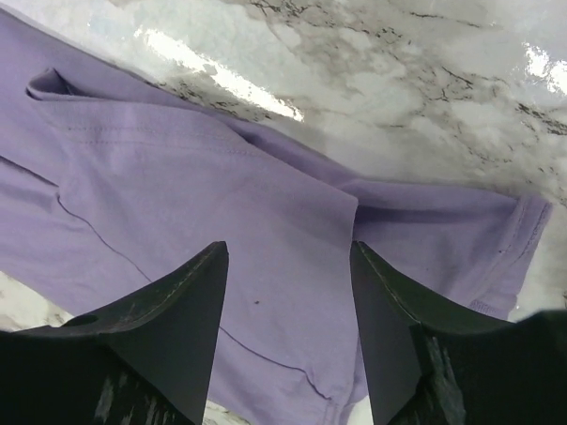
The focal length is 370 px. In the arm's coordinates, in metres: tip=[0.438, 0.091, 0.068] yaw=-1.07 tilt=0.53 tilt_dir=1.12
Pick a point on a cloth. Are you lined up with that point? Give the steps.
Cloth: at (124, 176)
Where the gripper would land: (309, 218)
Offset right in the picture ≈ -0.099 m
Offset up in the picture ≈ 0.012 m
Picture right, in the arm's axes = (cos(yaw), sin(yaw)) = (cos(-1.07), sin(-1.07)) = (0.480, -0.877)
Picture up, in the arm's axes = (-sin(yaw), cos(yaw)) = (0.877, 0.480)
Move = offset right * picture right + offset up * picture up = -0.099 * (0.480, -0.877) + 0.012 * (0.877, 0.480) = (-0.037, 0.093) m
Goal = tip + move = (0.438, 0.091) + (-0.037, 0.093) = (0.401, 0.184) m
Length of the move = sqrt((-0.037)^2 + 0.093^2) = 0.100 m
Lined up (within 0.02 m)? 0.100 >= 0.02, so no
